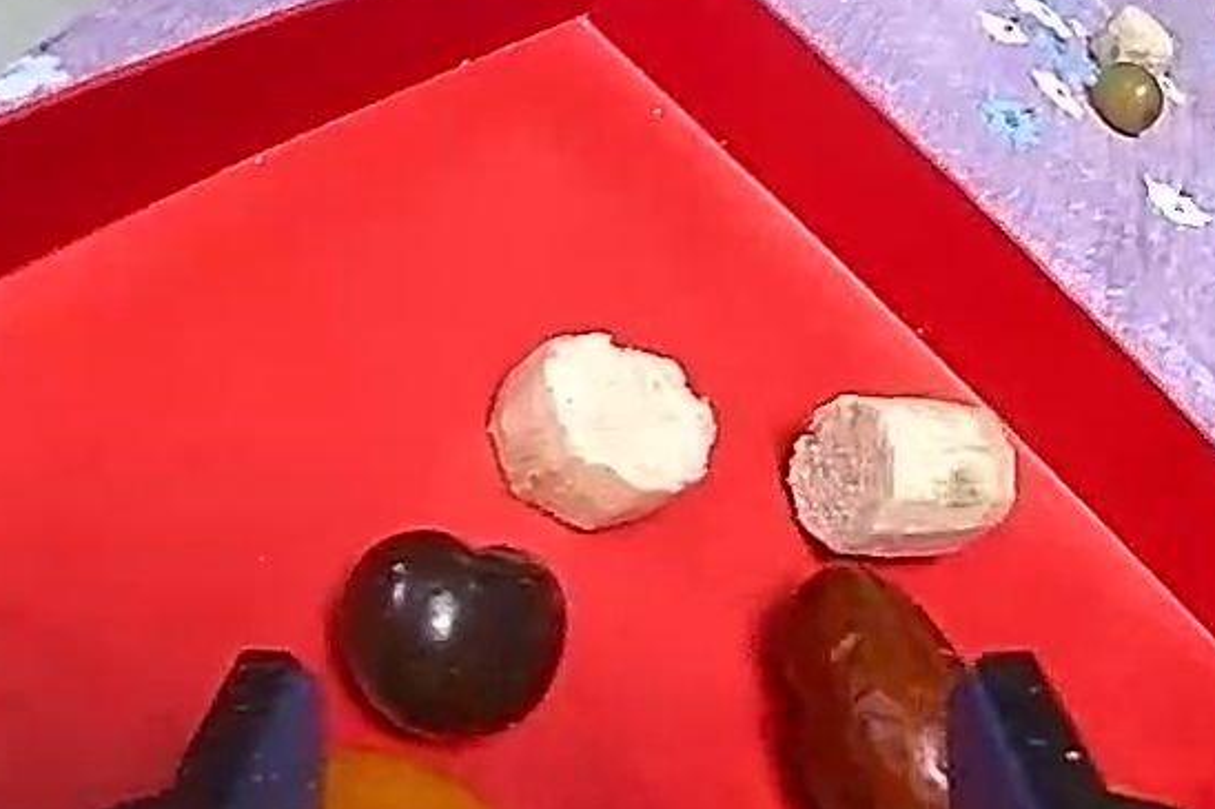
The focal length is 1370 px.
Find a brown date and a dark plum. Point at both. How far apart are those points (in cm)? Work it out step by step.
Brown date: at (863, 690), depth ~ 18.7 cm
Dark plum: at (448, 635), depth ~ 16.1 cm
Gap in the image plane ~ 5.7 cm
Depth gap = 18.7 - 16.1 = 2.6 cm
Total distance = sqrt(gap in the image plane**2 + depth gap**2) = sqrt(5.7**2 + 2.6**2) = 6.3 cm
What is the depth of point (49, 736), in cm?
14.5
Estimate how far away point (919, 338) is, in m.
0.291
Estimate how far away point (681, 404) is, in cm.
21.3
